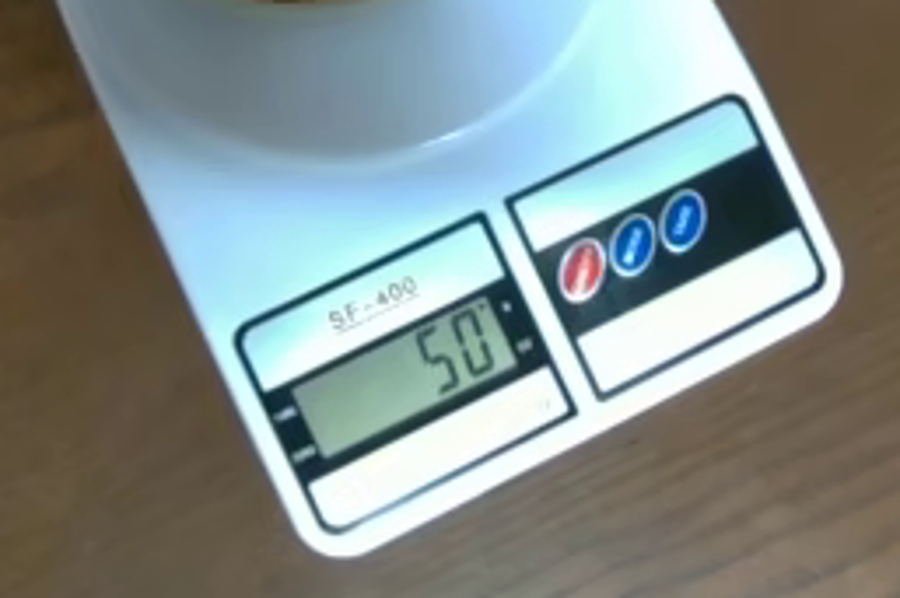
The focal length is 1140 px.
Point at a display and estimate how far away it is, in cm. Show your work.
Pixel: (439, 358)
Opposite edges: (305, 422), (502, 331)
Size in the image = sqrt((502 - 305)**2 + (422 - 331)**2) = 217 px
Actual size ~ 5.2 cm
Depth = focal length * actual size / size in the image = 1140 * 5.2 / 217 = 27.3 cm
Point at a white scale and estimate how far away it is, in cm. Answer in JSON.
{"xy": [471, 288], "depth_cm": 28.1}
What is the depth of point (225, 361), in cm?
27.2
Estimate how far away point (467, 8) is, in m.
0.272
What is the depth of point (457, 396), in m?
0.278
